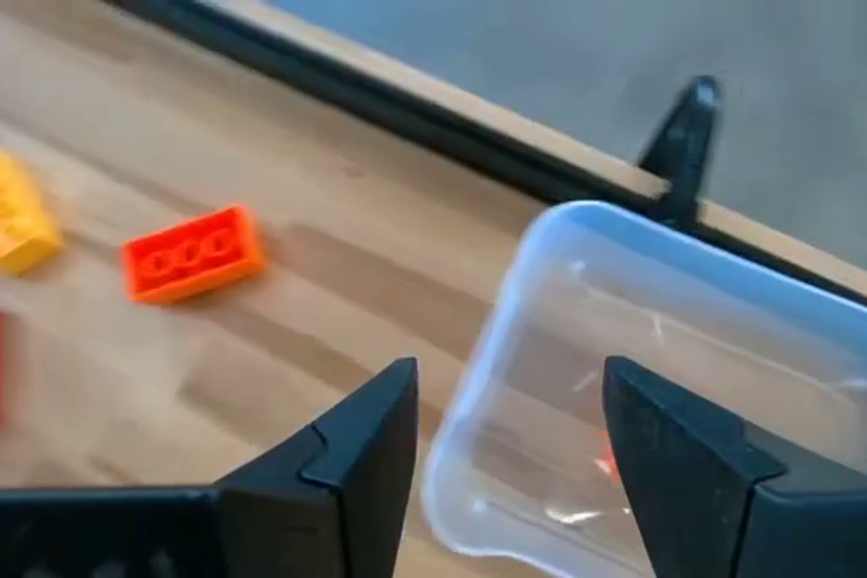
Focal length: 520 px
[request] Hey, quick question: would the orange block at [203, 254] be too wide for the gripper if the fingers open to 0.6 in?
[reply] yes
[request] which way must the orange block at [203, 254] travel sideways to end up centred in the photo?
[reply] right
